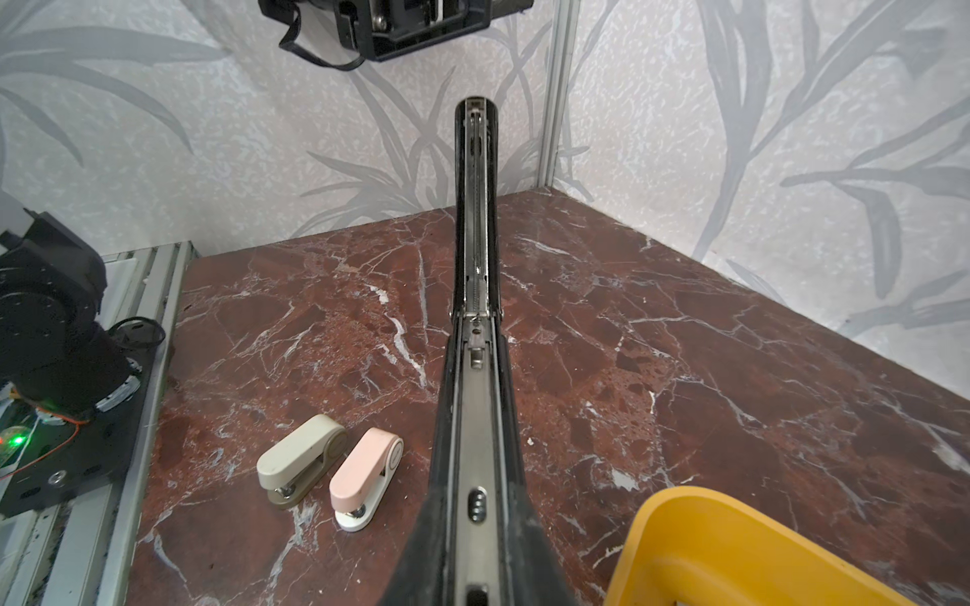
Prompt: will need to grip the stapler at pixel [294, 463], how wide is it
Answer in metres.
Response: 0.042m.

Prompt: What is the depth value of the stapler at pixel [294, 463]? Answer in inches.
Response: 9.7in.

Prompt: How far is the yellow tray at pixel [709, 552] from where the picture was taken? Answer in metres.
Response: 0.219m.

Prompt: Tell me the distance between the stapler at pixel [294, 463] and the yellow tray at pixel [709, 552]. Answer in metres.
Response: 0.285m.

